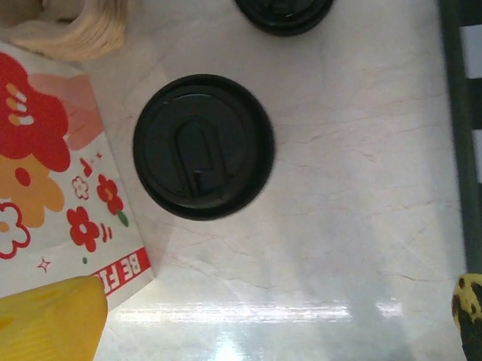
- Is the tool tip left of the paper bag at (45,169)? Answer yes or no.
= No
- Please tell me the depth of the paper bag at (45,169) as seen from the camera. Use metres. Just the number.
= 0.237
